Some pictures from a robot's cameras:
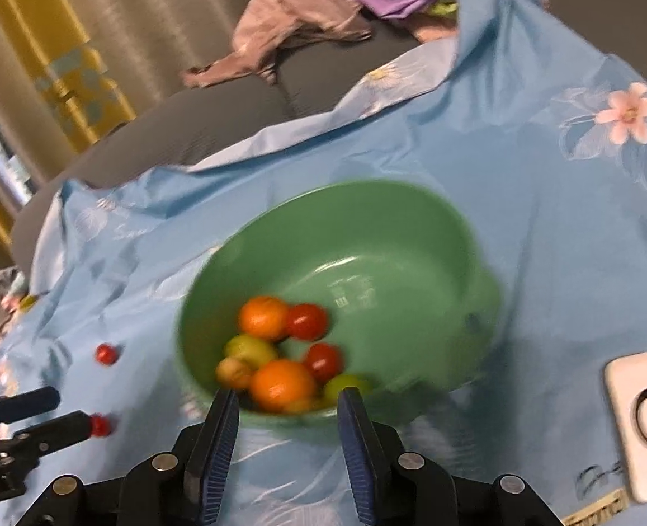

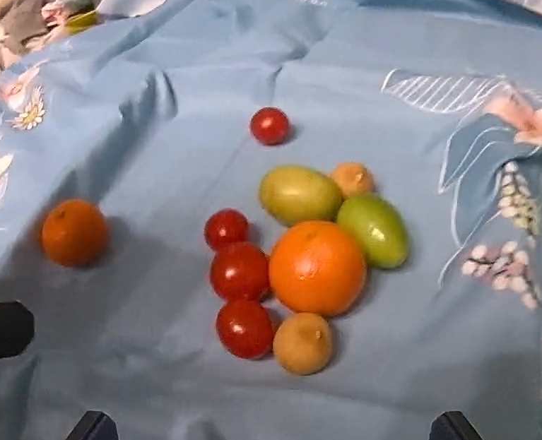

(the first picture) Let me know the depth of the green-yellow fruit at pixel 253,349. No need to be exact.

roughly 0.24 m

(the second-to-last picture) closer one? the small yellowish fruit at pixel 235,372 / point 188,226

the small yellowish fruit at pixel 235,372

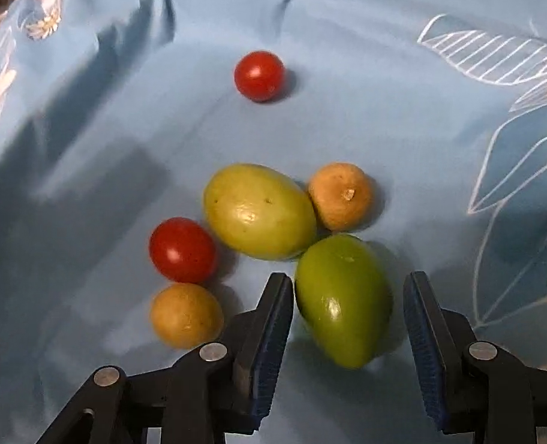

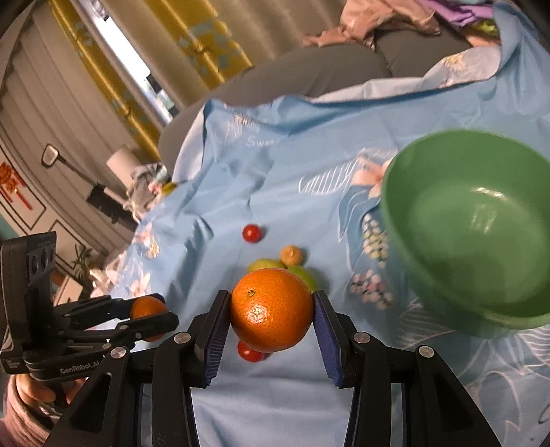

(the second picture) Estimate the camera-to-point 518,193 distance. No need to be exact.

roughly 0.20 m

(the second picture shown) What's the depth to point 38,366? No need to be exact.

roughly 0.19 m

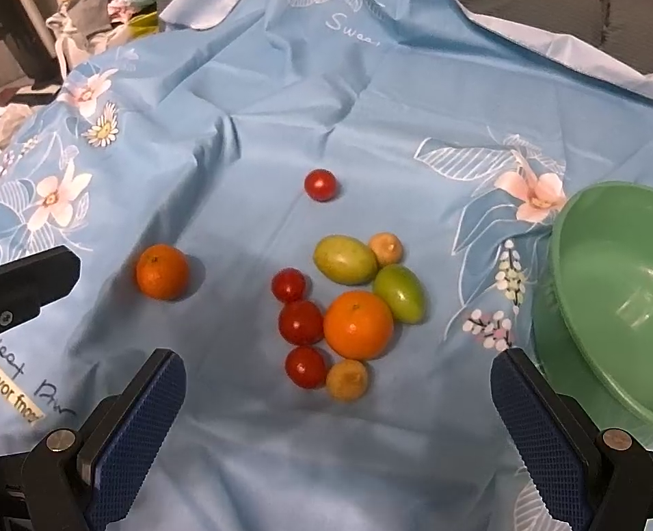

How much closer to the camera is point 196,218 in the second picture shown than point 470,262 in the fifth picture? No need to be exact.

0.05 m

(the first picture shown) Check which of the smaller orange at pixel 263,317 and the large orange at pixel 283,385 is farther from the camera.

the smaller orange

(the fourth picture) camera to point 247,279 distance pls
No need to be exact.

roughly 0.11 m

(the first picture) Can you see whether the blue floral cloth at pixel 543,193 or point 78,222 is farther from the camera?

point 78,222

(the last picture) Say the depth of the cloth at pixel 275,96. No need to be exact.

roughly 0.42 m

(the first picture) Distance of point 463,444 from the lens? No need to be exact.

roughly 0.16 m

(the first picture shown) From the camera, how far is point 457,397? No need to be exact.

roughly 0.19 m

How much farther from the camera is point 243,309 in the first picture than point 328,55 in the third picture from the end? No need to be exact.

0.08 m

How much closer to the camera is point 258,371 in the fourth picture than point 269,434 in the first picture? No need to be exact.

0.04 m

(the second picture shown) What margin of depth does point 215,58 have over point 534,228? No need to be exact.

roughly 0.19 m

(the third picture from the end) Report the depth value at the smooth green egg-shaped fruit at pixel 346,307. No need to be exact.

roughly 0.10 m

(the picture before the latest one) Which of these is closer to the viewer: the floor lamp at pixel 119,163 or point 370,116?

point 370,116

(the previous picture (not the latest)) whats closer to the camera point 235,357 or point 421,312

point 421,312

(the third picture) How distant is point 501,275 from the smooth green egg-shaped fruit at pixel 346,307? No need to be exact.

roughly 0.07 m

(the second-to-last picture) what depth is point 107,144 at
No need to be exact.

roughly 1.09 m

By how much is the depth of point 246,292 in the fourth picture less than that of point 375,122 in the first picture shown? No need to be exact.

0.43 m

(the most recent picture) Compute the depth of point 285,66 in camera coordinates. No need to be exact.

roughly 0.48 m

